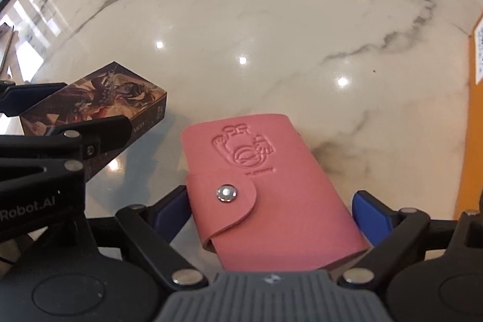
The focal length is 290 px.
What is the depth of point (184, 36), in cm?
25.0
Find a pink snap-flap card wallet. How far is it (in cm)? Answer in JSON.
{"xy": [266, 208], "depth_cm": 11.9}
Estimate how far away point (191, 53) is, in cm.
24.0
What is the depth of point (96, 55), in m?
0.250
